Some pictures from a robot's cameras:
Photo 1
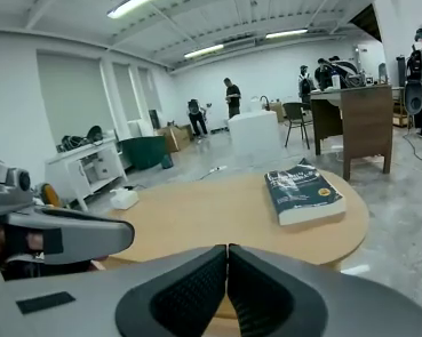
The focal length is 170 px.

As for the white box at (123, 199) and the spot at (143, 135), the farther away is the spot at (143, 135).
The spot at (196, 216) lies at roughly 56.1 centimetres from the camera.
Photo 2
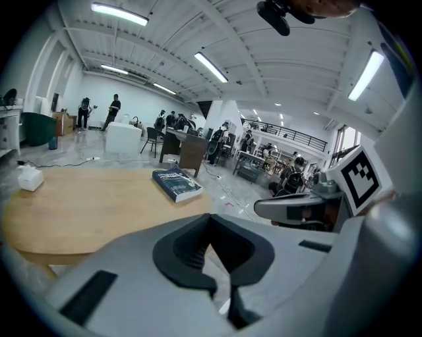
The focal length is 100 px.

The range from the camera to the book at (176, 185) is 48.6 centimetres.
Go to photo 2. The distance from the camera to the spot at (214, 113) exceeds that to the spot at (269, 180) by 143.9 centimetres.
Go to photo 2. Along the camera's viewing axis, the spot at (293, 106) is 224.0 centimetres out.
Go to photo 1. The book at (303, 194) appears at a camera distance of 43.2 centimetres.
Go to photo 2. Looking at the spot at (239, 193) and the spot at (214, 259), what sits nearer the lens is the spot at (214, 259).
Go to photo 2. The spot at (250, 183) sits 275.0 centimetres from the camera.
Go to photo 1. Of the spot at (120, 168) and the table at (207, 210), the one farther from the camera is the spot at (120, 168).
